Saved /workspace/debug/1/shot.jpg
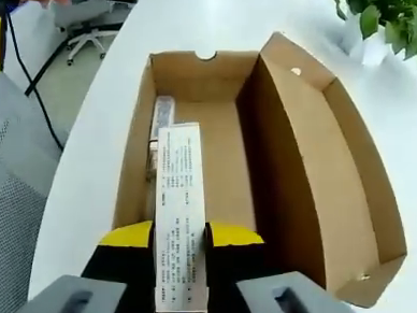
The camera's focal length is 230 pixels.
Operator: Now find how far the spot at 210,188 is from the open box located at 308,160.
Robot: 11.9 cm
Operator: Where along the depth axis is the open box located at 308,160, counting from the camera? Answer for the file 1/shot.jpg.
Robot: 19.5 cm
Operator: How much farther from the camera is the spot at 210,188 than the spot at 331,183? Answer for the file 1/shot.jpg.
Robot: 6.3 cm
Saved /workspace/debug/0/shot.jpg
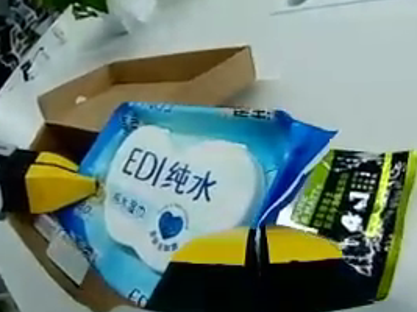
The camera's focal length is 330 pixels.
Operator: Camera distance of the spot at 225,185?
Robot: 15.3 cm
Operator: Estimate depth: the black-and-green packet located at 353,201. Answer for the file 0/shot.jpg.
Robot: 24.0 cm
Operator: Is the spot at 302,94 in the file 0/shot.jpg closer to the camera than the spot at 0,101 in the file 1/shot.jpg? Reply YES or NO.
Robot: NO
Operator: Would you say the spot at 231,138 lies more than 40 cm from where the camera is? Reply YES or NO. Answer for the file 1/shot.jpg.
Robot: NO
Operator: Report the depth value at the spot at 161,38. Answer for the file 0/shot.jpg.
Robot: 61.6 cm
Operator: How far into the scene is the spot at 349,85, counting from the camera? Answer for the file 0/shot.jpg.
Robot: 30.1 cm
